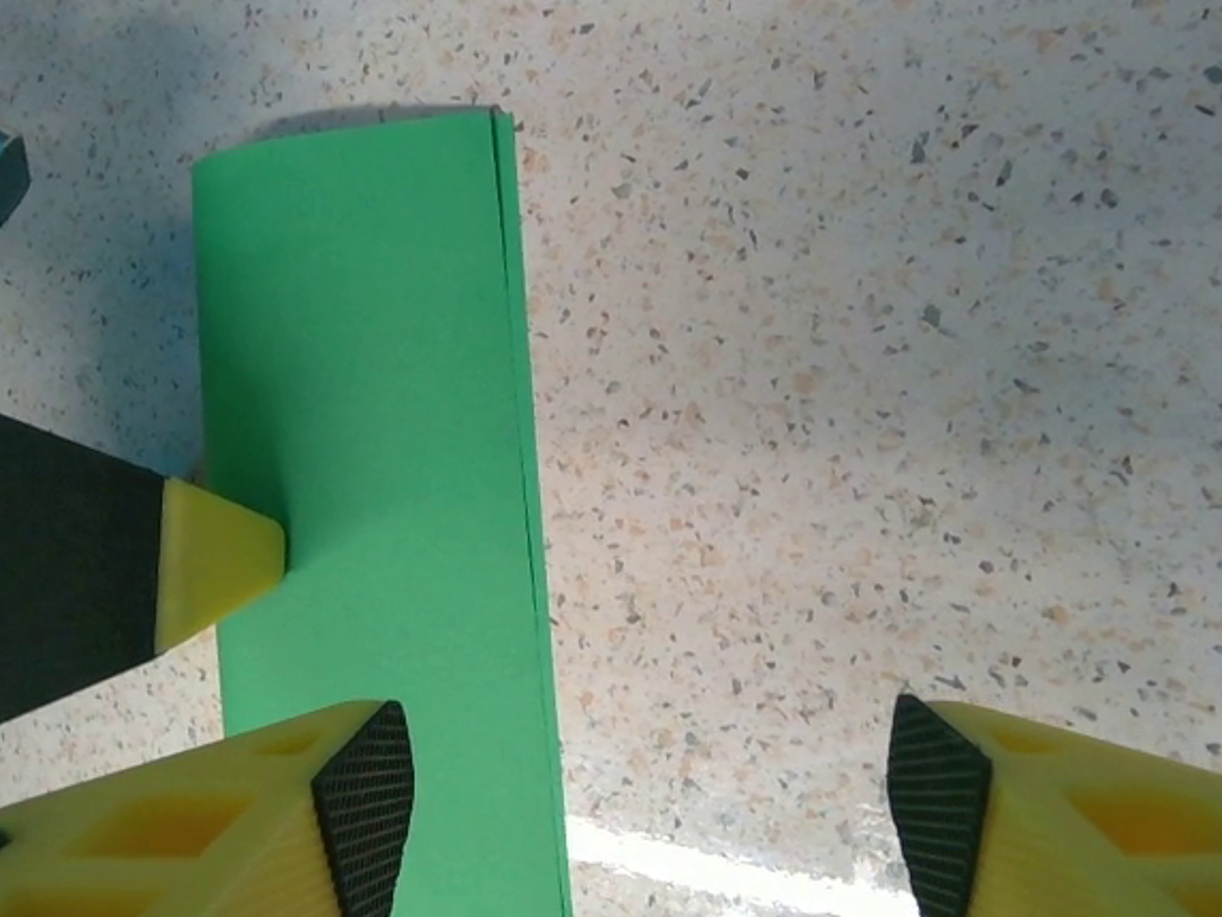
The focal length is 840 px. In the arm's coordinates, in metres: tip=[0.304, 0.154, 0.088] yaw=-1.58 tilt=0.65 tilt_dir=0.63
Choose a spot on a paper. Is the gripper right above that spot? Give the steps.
Paper: pixel (362, 402)
Where the gripper would land: (816, 622)
Error right in the image ≈ -0.108 m
Error up in the image ≈ 0.047 m
Image right, in the arm's axes = (cos(yaw), sin(yaw)) = (cos(-1.58), sin(-1.58)) = (-0.009, -1.000)
Image up, in the arm's axes = (-sin(yaw), cos(yaw)) = (1.000, -0.009)
Move = error right × image right + error up × image up = -0.108 × (-0.009, -1.000) + 0.047 × (1.000, -0.009) = (0.048, 0.108) m
Goal = tip + move = (0.304, 0.154) + (0.048, 0.108) = (0.352, 0.262) m
Distance to move = √(0.048² + 0.108²) = 0.118 m
Lined up (within 0.02 m)? 0.118 ≥ 0.02, so no
